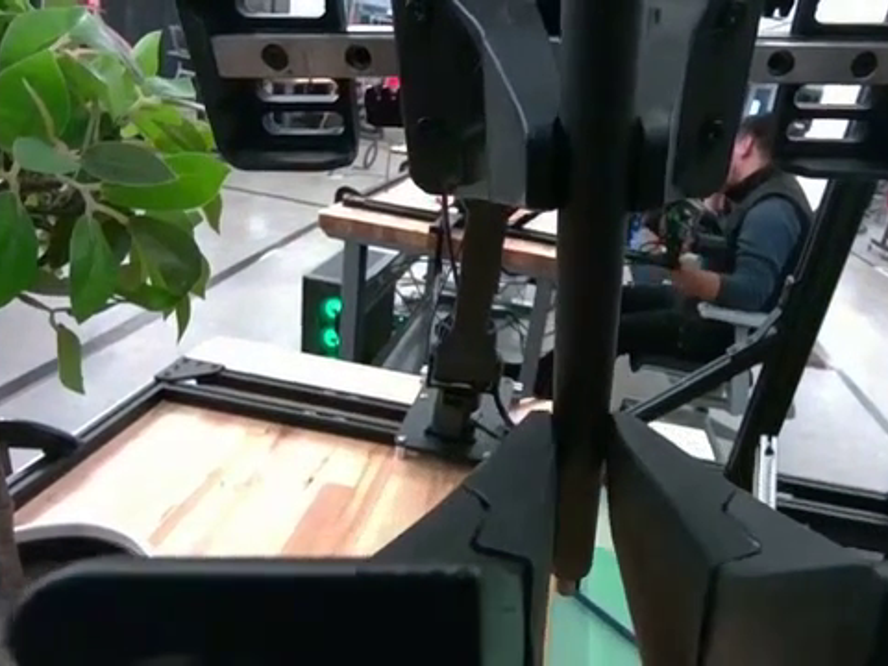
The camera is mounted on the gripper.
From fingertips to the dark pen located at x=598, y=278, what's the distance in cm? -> 3.4 cm.
